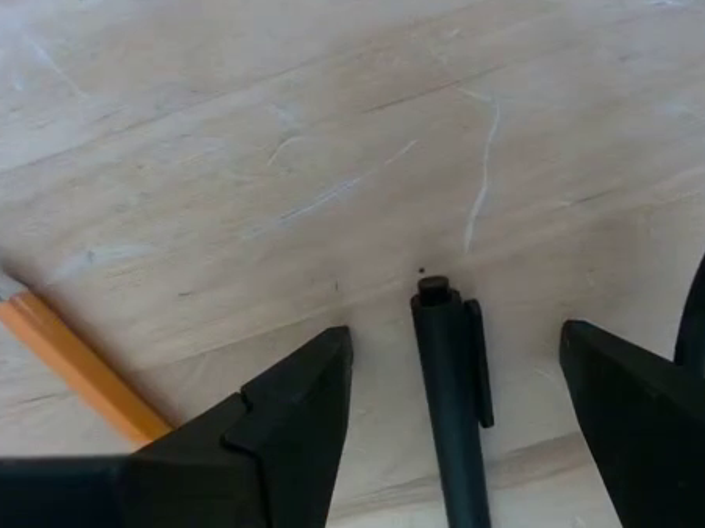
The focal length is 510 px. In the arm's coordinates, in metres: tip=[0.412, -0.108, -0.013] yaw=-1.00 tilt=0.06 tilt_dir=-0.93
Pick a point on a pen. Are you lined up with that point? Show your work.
Pen: at (449, 403)
Where the gripper would land: (453, 340)
Error right in the picture ≈ -0.002 m
Error up in the picture ≈ -0.006 m
Picture right, in the arm's axes = (cos(yaw), sin(yaw)) = (cos(-1.00), sin(-1.00)) = (0.540, -0.841)
Picture up, in the arm's axes = (-sin(yaw), cos(yaw)) = (0.841, 0.540)
Move = error right × picture right + error up × picture up = -0.002 × (0.540, -0.841) + (-0.006) × (0.841, 0.540) = (-0.006, -0.002) m
New position = tip + move = (0.412, -0.108) + (-0.006, -0.002) = (0.406, -0.110) m
Distance to move = √((-0.006)² + (-0.002)²) = 0.006 m
Lined up (within 0.02 m)? 0.006 < 0.02, so yes
